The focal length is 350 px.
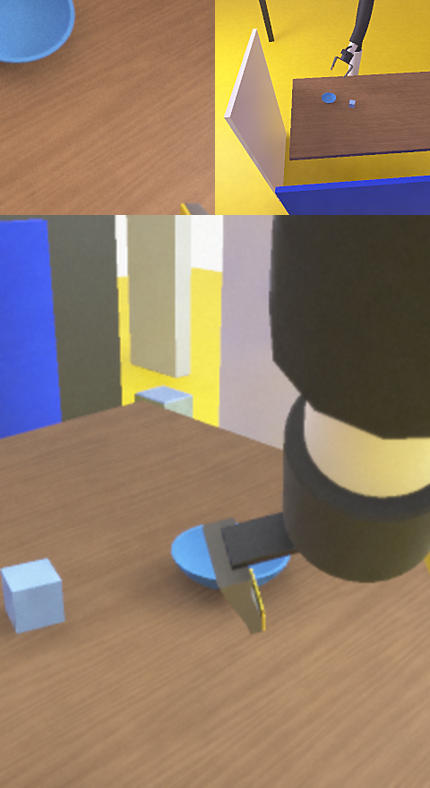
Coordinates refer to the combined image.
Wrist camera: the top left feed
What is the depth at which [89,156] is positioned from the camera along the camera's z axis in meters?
0.24

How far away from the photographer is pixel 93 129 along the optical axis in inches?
9.81

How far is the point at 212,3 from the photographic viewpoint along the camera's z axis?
334 mm

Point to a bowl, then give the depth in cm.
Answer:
(9, 9), 26.7 cm

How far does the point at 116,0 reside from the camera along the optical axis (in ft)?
1.00
